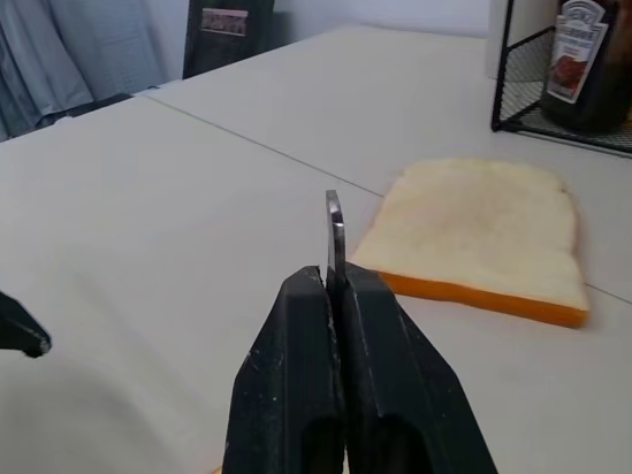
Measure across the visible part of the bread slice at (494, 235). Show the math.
Actual size ≈ 10.2 cm
Endpoints: (379, 213), (573, 251)
Apparent size = √((573 - 379)² + (251 - 213)²) = 198 px
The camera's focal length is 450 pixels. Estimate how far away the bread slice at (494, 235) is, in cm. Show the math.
Depth = focal length · actual size / apparent size = 450 · 10.2 / 198 = 23.2 cm
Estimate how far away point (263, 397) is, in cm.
6.3
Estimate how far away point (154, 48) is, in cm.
128.6
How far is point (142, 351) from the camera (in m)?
0.224
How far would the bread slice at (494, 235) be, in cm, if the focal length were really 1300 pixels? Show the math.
Depth = focal length · actual size / apparent size = 1300 · 10.2 / 198 = 67.0 cm
